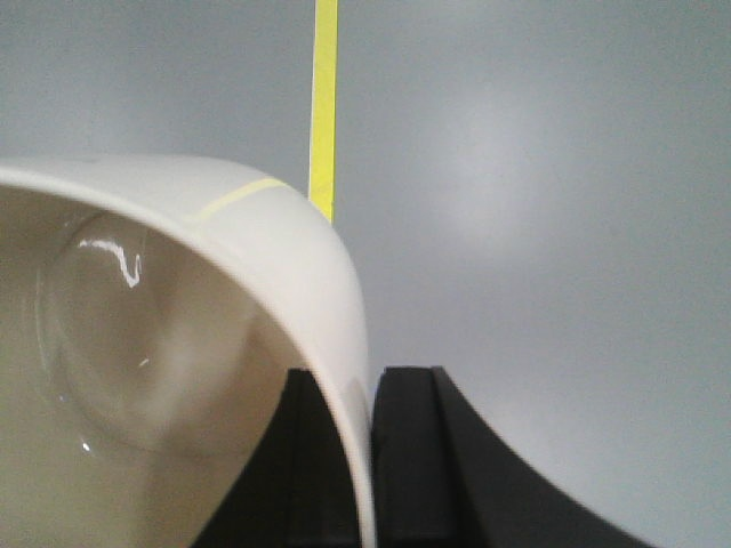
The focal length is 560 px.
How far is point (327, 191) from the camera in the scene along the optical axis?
49.99 inches

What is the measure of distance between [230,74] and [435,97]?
1.719 ft

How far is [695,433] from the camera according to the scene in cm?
100.1

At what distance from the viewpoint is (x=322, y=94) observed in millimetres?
1396

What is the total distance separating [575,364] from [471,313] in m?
0.212

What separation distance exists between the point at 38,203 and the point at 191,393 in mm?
72

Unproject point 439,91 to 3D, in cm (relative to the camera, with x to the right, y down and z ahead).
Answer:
(18.0, -39.8, 137.6)

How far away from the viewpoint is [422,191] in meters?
1.253

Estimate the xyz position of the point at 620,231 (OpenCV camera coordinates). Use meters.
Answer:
(0.528, -0.050, 1.175)

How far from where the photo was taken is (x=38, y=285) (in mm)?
166

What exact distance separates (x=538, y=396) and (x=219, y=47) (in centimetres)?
115.4

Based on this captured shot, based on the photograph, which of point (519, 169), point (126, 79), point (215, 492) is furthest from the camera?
point (126, 79)

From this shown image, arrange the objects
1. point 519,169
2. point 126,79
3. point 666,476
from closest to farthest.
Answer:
point 666,476
point 519,169
point 126,79

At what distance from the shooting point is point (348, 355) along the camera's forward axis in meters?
0.104

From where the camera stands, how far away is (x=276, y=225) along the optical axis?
0.108 meters

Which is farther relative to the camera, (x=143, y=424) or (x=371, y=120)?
(x=371, y=120)

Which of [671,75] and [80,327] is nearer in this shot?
[80,327]

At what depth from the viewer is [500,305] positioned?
1.125m

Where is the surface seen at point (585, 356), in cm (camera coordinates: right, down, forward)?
(41.5, 19.1, 107.0)

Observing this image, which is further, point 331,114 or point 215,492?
point 331,114

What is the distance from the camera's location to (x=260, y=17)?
1523mm

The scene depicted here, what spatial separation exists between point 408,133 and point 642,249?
0.564m

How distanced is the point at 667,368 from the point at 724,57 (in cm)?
80.8
